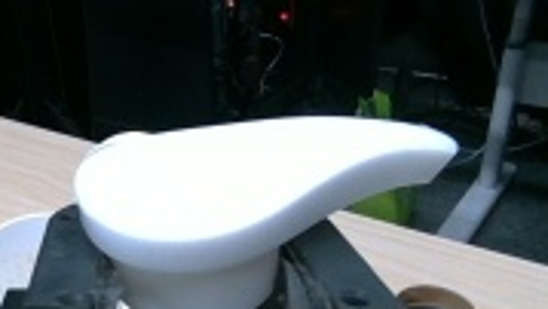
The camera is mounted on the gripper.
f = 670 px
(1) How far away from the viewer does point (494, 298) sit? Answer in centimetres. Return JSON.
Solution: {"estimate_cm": 47.2}
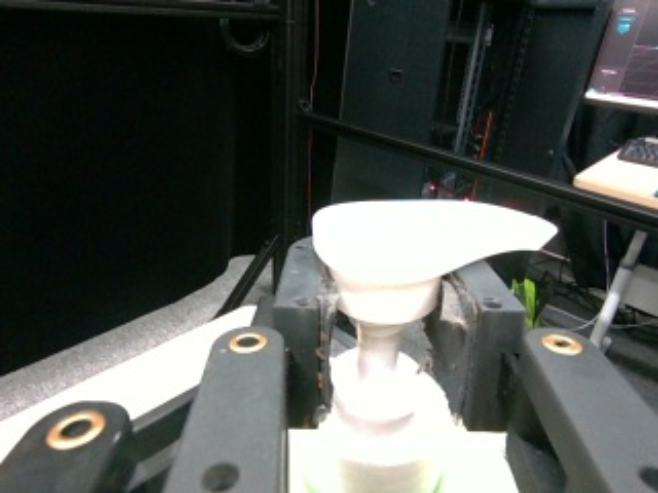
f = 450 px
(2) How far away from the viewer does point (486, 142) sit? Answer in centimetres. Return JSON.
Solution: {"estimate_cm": 183.7}
